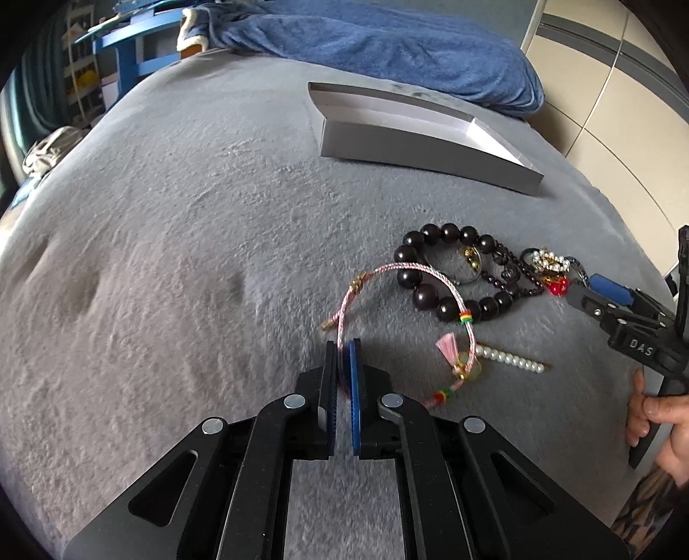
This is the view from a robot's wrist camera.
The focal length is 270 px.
### checking depth order, the point at <491, 186> or the grey plush bedspread @ <172, 241> nearer the camera?
grey plush bedspread @ <172, 241>

### Let me check the distance from the grey plush bedspread @ <172, 241> to the point at <395, 296>. [cm] Digits only.
13.9

### Which is nearer to the camera, would you say: the point at <502, 258> or the point at <450, 128>?
point at <502, 258>

### Who's closer to the camera, the point at <395, 296> or the point at <224, 166>?
point at <395, 296>

### Which of the point at <256, 150> and the point at <460, 416> is at the greater distance from the camera?
point at <256, 150>

### Say how far the point at <491, 186> is from the point at <450, 128>. [cm] Digits only.
18.5

